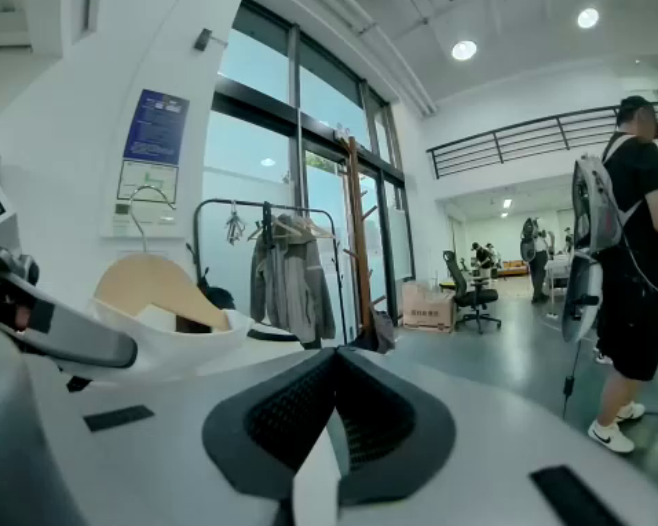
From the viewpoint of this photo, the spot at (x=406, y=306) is 2979mm away.
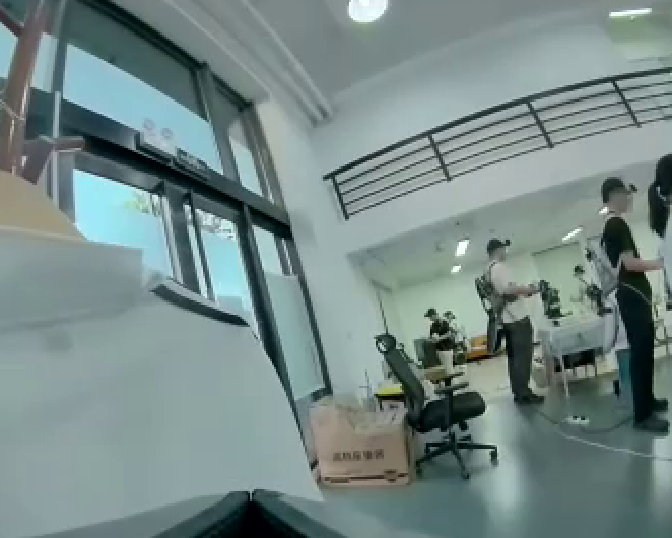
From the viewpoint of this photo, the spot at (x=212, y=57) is 3098mm away.
